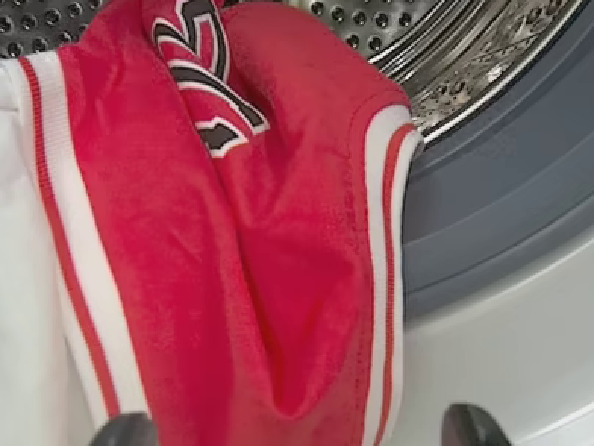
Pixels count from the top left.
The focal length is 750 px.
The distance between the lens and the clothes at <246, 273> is 18.0 cm.
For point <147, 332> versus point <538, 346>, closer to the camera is point <147, 332>.
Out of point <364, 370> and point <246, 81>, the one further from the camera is point <246, 81>.
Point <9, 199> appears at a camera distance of 17.5 cm.
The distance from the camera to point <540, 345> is 23.7 cm.
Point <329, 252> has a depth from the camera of 18.0 cm.
